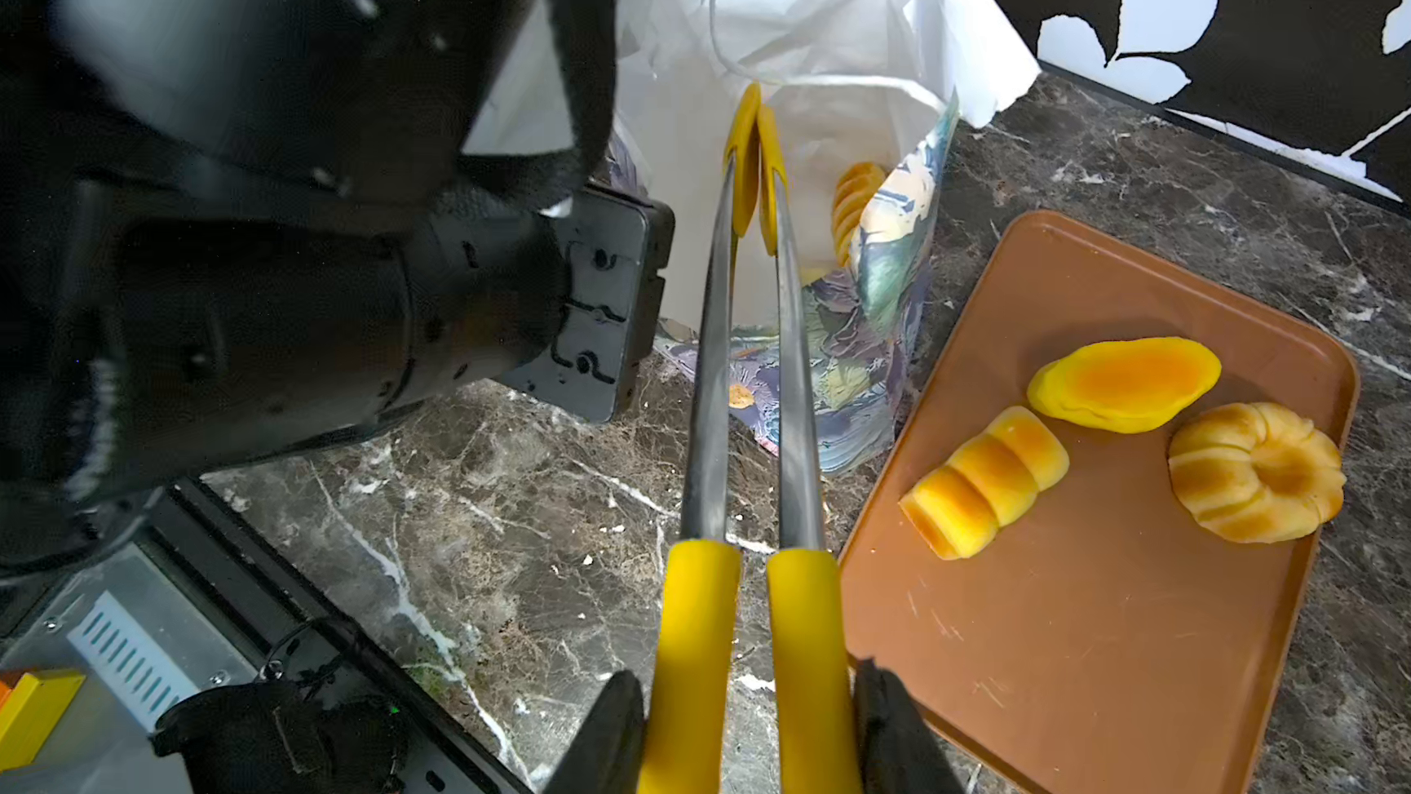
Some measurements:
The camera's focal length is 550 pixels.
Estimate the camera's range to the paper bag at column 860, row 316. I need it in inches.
around 8.5 inches
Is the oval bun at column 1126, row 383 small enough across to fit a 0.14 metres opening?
yes
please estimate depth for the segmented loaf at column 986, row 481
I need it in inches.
around 13.2 inches
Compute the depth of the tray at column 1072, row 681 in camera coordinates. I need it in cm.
around 36.3 centimetres
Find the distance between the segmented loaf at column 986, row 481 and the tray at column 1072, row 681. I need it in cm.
around 14.9 centimetres
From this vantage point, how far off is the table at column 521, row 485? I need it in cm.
around 43.0 centimetres
